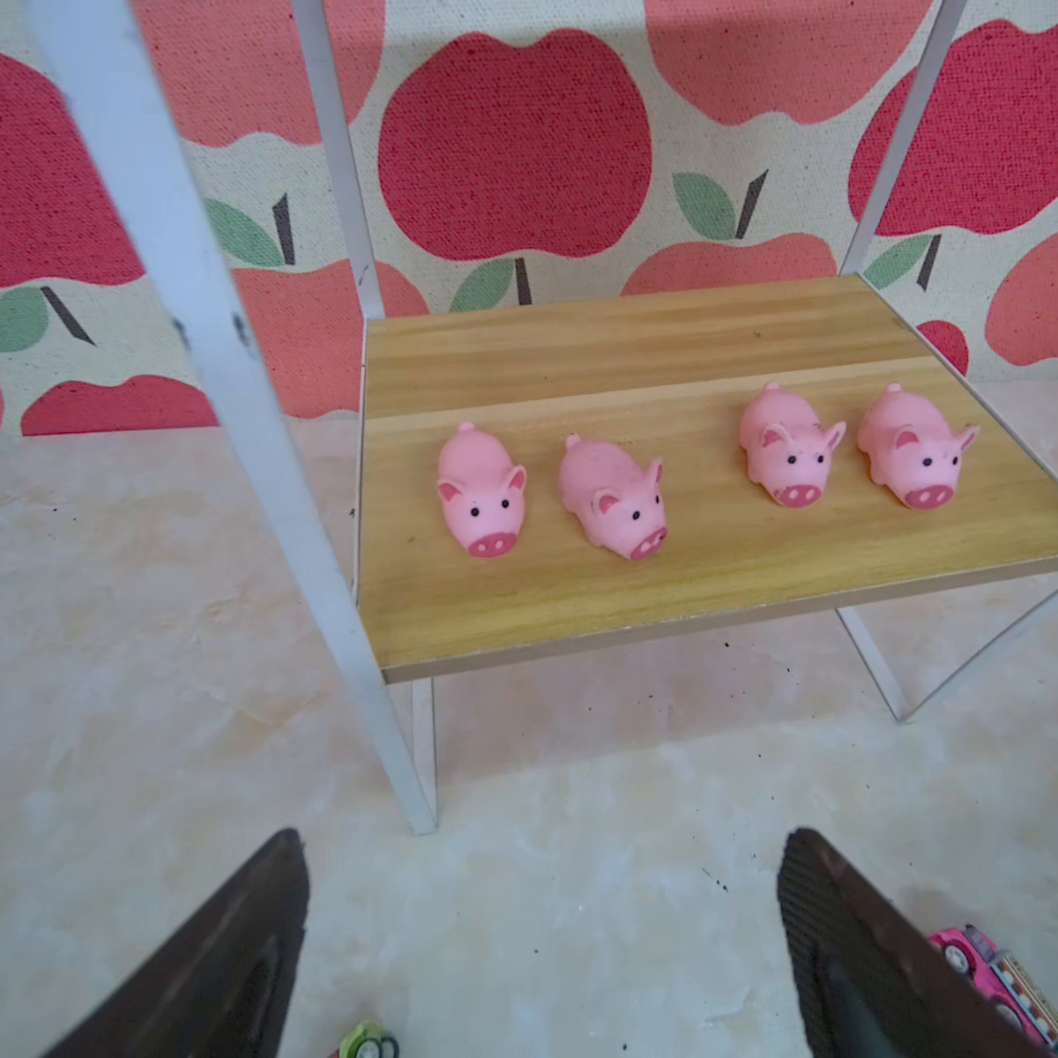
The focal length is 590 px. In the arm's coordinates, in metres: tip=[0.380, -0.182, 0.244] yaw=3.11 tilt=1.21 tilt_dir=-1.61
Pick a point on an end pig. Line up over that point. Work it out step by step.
End pig: at (480, 482)
Spot straight below the gripper: (538, 1007)
Offset right in the picture: about -0.023 m
Offset up in the picture: about 0.125 m
Picture right, in the arm's axes = (cos(yaw), sin(yaw)) = (cos(3.11), sin(3.11)) = (-1.000, 0.032)
Picture up, in the arm's axes = (-sin(yaw), cos(yaw)) = (-0.032, -1.000)
Move = offset right * picture right + offset up * picture up = -0.023 * (-1.000, 0.032) + 0.125 * (-0.032, -1.000) = (0.019, -0.126) m
Goal = tip + move = (0.380, -0.182) + (0.019, -0.126) = (0.399, -0.308) m
Distance to move = sqrt(0.019^2 + (-0.126)^2) = 0.127 m
Lined up before the move (within 0.02 m)? 0.127 >= 0.02, so no
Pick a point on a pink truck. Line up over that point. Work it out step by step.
Pink truck: at (968, 949)
Spot straight below the gripper: (538, 1007)
Offset right in the picture: about 0.189 m
Offset up in the picture: about 0.016 m
Picture right, in the arm's axes = (cos(yaw), sin(yaw)) = (cos(3.11), sin(3.11)) = (-1.000, 0.032)
Picture up, in the arm's axes = (-sin(yaw), cos(yaw)) = (-0.032, -1.000)
Move = offset right * picture right + offset up * picture up = 0.189 * (-1.000, 0.032) + 0.016 * (-0.032, -1.000) = (-0.190, -0.010) m
Goal = tip + move = (0.380, -0.182) + (-0.190, -0.010) = (0.190, -0.192) m
Distance to move = sqrt((-0.190)^2 + (-0.010)^2) = 0.190 m
Lined up before the move (within 0.02 m)? 0.190 >= 0.02, so no
